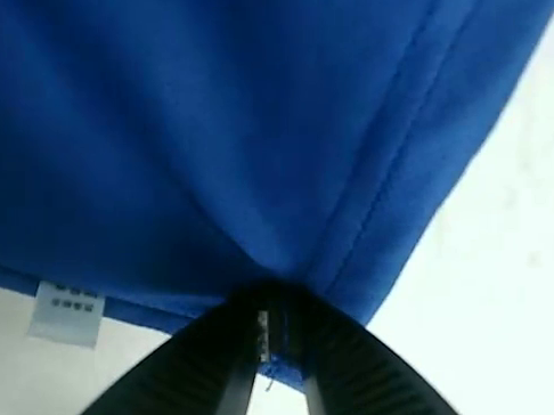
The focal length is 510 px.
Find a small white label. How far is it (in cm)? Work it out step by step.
Pixel: (68, 311)
Opposite edges: (35, 308), (99, 323)
Size in pixels = √((99 − 35)² + (323 − 308)²) = 66 px
Actual size ≈ 1.6 cm
Distance from the camera = focal length × actual size / size in pixels = 510 × 1.6 / 66 = 12.4 cm
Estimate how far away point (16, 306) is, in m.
0.15
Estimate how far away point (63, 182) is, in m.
0.12
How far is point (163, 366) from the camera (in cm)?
9.7
